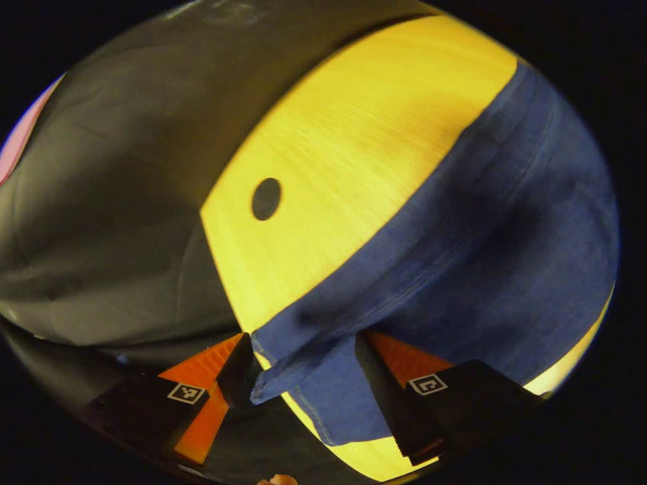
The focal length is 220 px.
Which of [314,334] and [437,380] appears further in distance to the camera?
[314,334]

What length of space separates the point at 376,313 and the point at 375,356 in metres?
0.029

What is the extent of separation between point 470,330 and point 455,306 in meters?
0.017

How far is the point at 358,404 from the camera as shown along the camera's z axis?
0.104 m

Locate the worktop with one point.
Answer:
(339, 155)

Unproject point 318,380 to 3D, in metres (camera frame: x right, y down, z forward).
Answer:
(0.000, 0.116, 0.130)

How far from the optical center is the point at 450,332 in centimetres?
8.4

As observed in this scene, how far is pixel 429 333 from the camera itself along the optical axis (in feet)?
0.299

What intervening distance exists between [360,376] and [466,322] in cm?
7.3

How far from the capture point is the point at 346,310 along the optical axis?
0.117 m

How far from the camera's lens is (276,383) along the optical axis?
13.1 cm

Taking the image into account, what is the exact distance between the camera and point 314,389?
131 millimetres

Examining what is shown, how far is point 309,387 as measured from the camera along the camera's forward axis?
135mm

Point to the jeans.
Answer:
[474,269]

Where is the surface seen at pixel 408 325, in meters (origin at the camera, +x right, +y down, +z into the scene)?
(0.046, 0.048, 0.099)

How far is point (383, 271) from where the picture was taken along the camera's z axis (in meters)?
0.117

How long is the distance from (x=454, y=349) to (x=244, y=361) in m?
0.109
